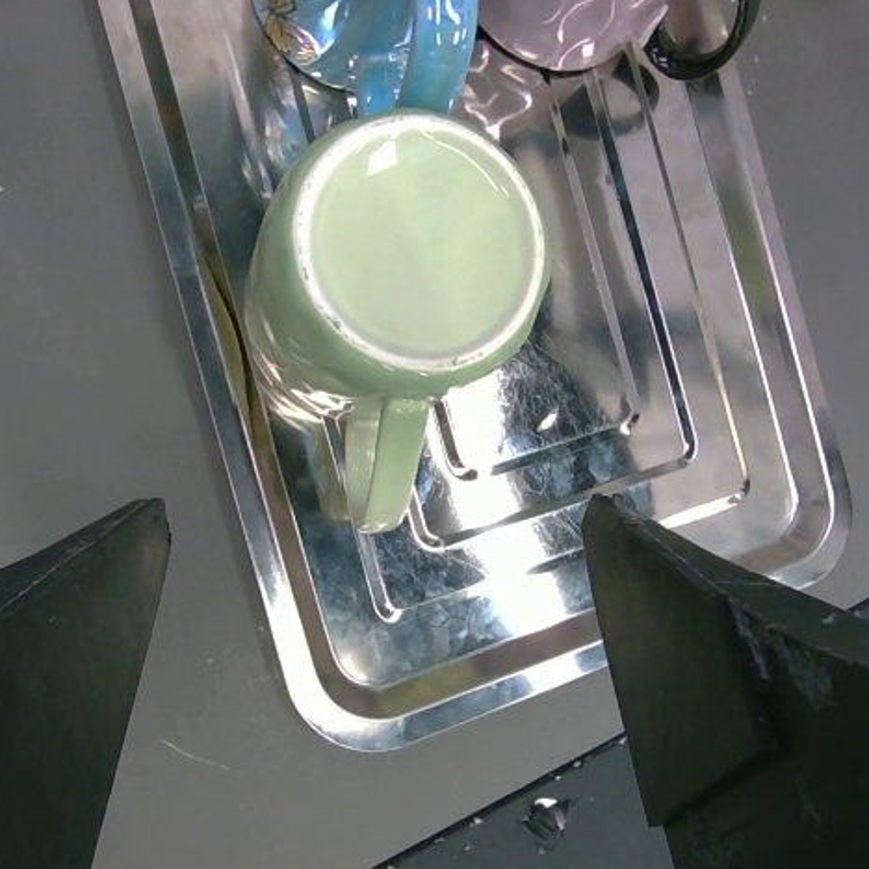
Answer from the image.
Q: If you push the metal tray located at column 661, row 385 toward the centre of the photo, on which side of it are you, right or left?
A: right
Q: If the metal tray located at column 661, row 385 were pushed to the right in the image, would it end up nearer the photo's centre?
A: no
